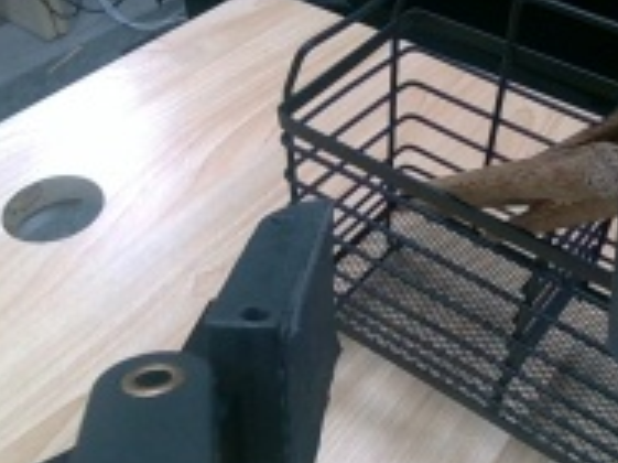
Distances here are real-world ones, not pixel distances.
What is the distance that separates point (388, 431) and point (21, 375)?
0.155 meters

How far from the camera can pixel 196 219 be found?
37.8cm

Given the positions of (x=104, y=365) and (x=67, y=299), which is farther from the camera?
(x=67, y=299)

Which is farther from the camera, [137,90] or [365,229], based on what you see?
[137,90]

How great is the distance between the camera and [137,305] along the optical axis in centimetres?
34.0

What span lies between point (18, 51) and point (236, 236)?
143.5 centimetres

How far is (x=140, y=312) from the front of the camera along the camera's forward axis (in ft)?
1.106

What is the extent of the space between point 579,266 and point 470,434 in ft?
0.422

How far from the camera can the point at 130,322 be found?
333 millimetres

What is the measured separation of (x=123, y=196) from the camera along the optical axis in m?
0.393

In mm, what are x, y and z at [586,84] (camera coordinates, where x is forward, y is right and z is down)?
(237, 96, -51)

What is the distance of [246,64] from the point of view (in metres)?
0.479

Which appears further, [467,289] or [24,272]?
[24,272]

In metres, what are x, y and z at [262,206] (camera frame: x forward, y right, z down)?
(0.383, -0.023, -0.013)

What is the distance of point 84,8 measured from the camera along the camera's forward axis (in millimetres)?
1740

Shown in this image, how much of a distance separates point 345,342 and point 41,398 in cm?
12.6

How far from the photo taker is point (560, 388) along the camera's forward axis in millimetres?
296

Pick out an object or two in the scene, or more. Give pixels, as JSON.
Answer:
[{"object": "basket", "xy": [494, 266]}]
